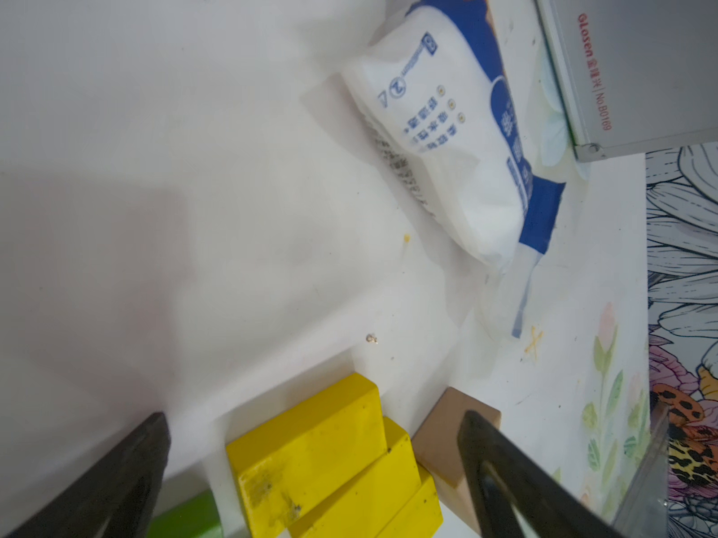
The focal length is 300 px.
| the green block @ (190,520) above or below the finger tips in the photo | Below |
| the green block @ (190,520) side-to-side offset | Left: 1.6 inches |
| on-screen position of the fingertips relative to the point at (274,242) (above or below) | Below |
